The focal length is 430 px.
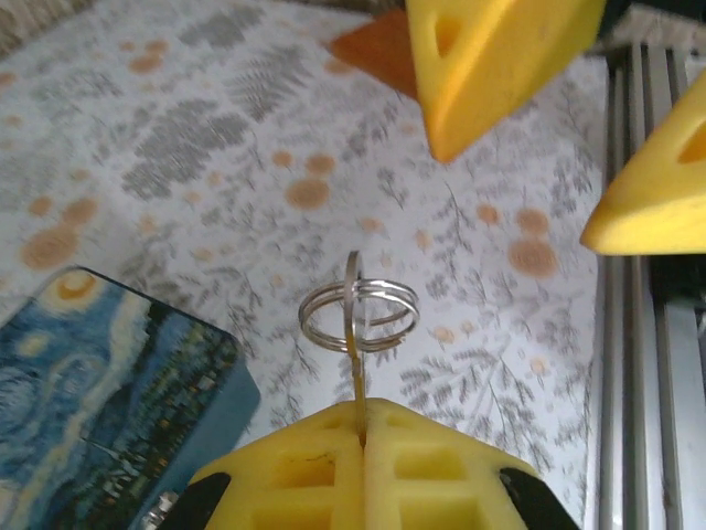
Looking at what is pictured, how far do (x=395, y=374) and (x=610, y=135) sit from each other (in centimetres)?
35.9

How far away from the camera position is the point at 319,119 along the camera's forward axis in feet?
1.50

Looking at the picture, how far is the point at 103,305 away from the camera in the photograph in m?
0.24

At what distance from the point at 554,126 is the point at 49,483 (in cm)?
49.9

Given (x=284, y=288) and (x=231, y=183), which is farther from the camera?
(x=231, y=183)

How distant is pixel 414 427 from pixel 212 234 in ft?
1.06

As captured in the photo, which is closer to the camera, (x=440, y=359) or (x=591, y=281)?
(x=440, y=359)

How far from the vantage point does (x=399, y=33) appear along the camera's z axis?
53.0 centimetres

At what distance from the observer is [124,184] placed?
39.9 cm

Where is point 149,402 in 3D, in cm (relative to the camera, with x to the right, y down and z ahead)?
(-10.1, 6.6, 20.7)

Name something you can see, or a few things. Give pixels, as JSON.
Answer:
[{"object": "key", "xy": [355, 364]}]

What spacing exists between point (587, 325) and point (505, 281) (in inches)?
2.61

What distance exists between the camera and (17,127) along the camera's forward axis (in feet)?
1.47

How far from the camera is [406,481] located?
6.1 cm

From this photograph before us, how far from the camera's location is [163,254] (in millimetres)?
352

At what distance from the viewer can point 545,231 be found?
0.37 metres

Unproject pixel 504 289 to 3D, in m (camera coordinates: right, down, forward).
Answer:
(0.115, 0.019, 0.335)
